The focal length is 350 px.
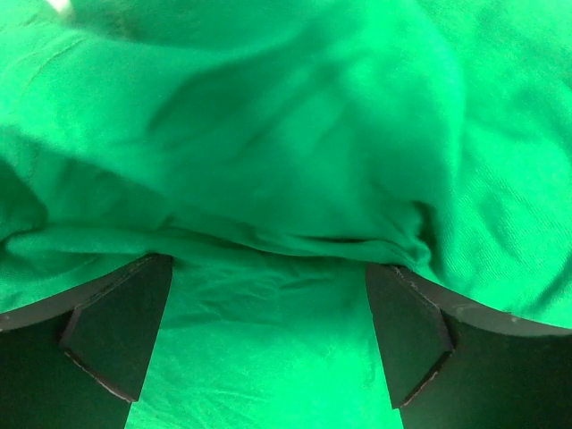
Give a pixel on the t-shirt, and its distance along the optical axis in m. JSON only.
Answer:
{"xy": [295, 134], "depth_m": 0.121}

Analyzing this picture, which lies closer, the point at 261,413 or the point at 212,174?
the point at 212,174

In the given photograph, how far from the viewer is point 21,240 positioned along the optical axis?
131mm

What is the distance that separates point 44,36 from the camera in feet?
0.373

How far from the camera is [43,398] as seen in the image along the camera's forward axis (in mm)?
73

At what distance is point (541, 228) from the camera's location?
0.403 ft

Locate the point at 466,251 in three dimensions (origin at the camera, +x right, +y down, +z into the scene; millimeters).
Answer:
(68, 12, 126)

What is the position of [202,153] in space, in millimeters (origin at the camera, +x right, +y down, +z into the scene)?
(-27, -22, 122)

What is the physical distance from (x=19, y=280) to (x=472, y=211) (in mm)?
174

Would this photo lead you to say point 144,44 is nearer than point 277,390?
Yes

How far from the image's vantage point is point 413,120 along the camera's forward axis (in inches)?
4.56

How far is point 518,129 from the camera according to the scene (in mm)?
118

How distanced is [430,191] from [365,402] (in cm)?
10.2

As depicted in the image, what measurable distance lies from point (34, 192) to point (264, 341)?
10.8 cm

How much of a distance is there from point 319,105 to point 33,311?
0.101m

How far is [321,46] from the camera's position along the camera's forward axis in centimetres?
11.3

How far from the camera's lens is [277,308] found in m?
0.149
